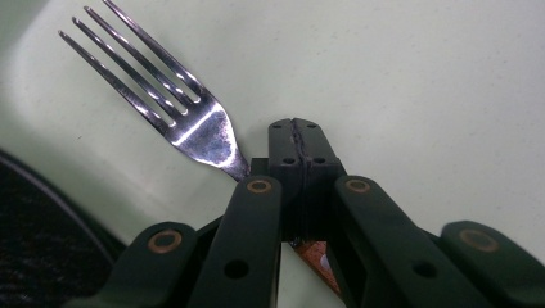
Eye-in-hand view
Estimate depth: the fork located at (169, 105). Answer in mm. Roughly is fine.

107 mm.

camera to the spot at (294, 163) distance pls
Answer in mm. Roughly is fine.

80 mm.

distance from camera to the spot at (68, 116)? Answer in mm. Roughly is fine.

105 mm.

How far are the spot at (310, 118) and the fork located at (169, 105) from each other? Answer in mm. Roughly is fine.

55 mm.

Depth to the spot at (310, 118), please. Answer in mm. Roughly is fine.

112 mm.

